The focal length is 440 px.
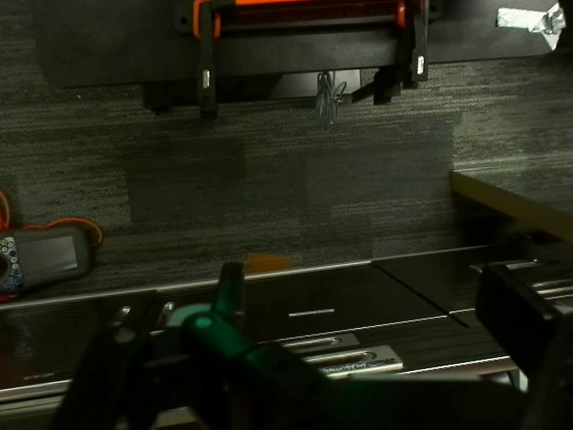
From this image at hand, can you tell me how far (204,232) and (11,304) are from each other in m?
0.531

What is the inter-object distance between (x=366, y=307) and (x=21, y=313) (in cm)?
79.9

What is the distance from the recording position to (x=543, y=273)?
96.1cm

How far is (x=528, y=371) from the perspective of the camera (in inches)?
5.19

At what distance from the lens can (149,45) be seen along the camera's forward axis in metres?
0.482

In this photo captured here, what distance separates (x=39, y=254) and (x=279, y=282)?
2.182 feet

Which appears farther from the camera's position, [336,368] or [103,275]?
[103,275]

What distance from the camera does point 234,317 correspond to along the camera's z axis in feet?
0.410

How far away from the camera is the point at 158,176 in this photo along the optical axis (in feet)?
4.202

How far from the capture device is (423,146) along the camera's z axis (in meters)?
1.378

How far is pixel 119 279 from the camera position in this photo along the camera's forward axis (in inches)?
51.30

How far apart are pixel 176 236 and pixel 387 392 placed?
4.158 feet

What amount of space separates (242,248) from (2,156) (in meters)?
0.719

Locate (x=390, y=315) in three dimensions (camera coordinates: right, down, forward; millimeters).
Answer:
(192, 186, 815)

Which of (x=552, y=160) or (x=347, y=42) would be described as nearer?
(x=347, y=42)

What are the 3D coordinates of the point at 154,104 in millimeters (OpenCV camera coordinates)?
(-368, -309, 1220)

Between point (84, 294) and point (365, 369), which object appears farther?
point (84, 294)

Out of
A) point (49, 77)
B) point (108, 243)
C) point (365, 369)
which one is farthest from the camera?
point (108, 243)

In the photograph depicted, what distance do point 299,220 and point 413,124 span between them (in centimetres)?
46.0

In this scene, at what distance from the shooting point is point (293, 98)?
1.308 meters

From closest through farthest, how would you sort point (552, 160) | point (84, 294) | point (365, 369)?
point (365, 369) < point (84, 294) < point (552, 160)

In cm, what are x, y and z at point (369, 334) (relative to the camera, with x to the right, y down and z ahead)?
(13.9, 20.1, 73.8)

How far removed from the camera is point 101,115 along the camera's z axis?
4.066 feet
